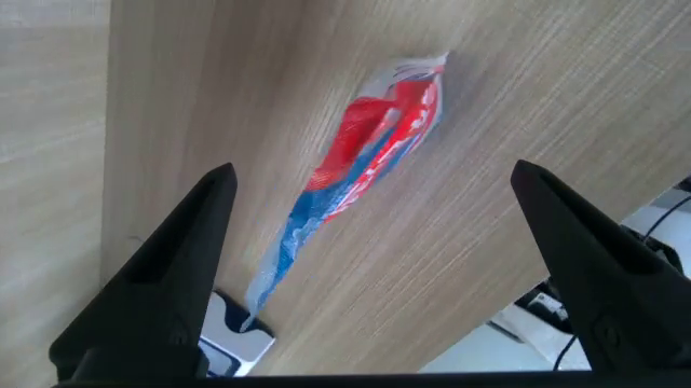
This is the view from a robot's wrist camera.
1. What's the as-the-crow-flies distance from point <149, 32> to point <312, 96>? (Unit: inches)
I get 7.2 inches.
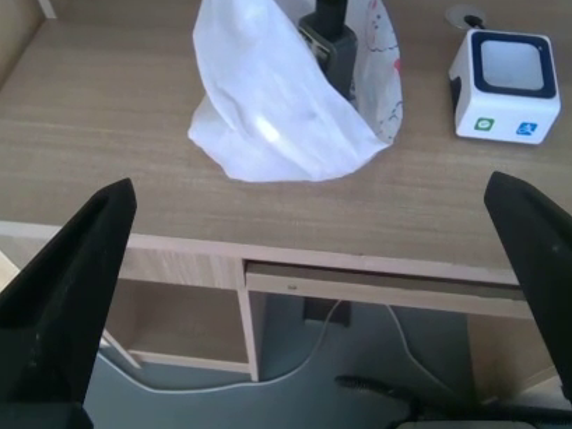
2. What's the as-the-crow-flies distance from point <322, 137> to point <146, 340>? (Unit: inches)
I get 27.8 inches.
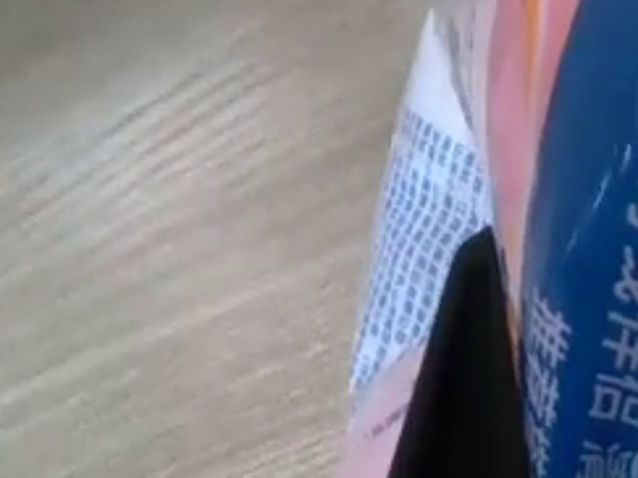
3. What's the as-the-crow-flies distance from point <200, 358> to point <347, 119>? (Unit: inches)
I get 3.0 inches.
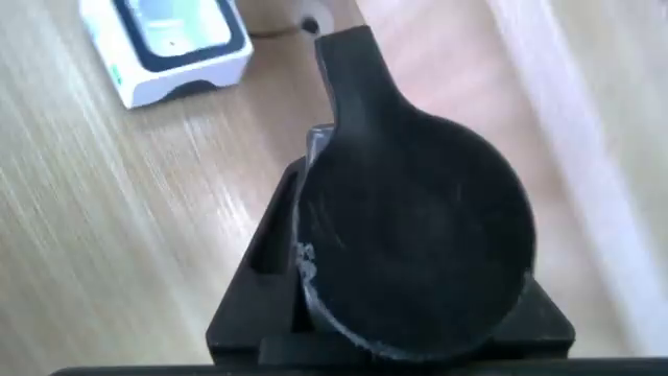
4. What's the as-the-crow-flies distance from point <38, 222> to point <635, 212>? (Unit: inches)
I get 14.8 inches.
